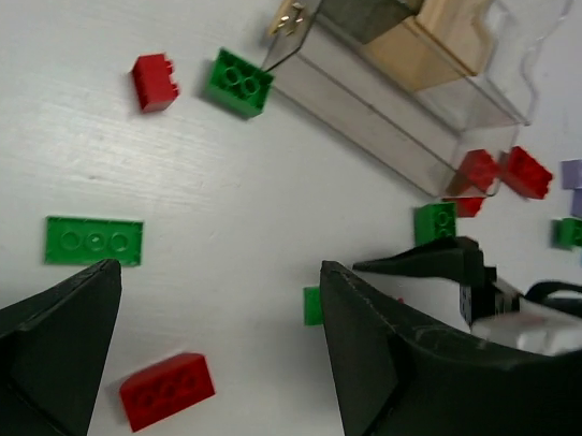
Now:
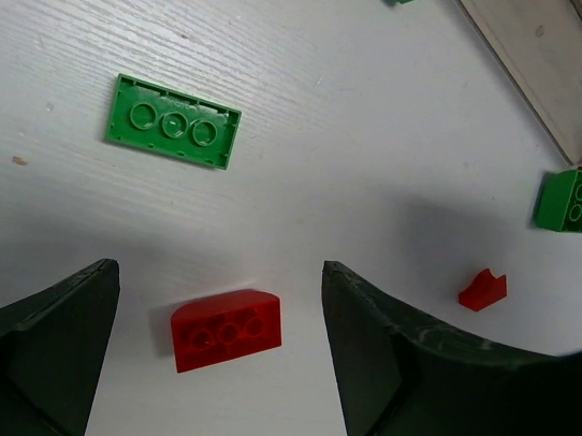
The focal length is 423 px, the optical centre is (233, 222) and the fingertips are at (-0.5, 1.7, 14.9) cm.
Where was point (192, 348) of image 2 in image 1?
[142, 409]
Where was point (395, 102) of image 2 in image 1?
[269, 185]
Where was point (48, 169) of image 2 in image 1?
[6, 293]
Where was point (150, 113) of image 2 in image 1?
[76, 237]
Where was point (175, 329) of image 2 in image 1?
[126, 396]
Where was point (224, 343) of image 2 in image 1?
[167, 400]
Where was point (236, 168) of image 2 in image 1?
[151, 261]
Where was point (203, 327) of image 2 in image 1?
[148, 390]
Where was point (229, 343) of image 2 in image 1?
[171, 400]
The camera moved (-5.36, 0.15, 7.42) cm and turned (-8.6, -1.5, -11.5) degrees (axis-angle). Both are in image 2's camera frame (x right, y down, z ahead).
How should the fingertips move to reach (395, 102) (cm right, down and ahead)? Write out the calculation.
In image 1: (269, 185)
Lens distortion: small
With the camera's turn undone = (269, 185) rotated by (8.6, 1.5, 11.5) degrees = (294, 129)
Shift in x = 294 - 395 = -101 px
Pixels from centre = 294 - 233 = 61 px
Depth = (focal length * move right - pixels from centre * move ahead) / shift = (423 * (-5.36) - 61 * 7.42) / (-101) = (-2267.28 - 452.62) / (-101) = -2719.9 / (-101) = 26.9 cm
Right of the camera = (x - centre x) * depth / focal length = (395 - 233) * 26.9 / 423 = 10.3 cm
Down from the camera = (y - centre y) * depth / focal length = (102 - 222) * 26.9 / 423 = -7.6 cm
From the fingertips = (right, down, depth) - fingertips = (10.3, -7.6, 26.9) - (-0.5, 1.7, 14.9) = (10.8, -9.3, 12.0) cm
Would the fingertips close on that exact spot? no
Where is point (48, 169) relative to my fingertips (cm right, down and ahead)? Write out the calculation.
In image 1: (6, 293)
Lens distortion: small, but the point shifts too little to triangulate reliably
Depth by eye: about 20.6 cm
Right of the camera = (x - centre x) * depth / focal length = (48 - 233) * 20.6 / 423 = -9.0 cm
Down from the camera = (y - centre y) * depth / focal length = (169 - 222) * 20.6 / 423 = -2.6 cm
From the fingertips = (right, down, depth) - fingertips = (-9.0, -2.6, 20.6) - (-0.5, 1.7, 14.9) = (-8.5, -4.3, 5.7) cm
Would the fingertips close on that exact spot? no
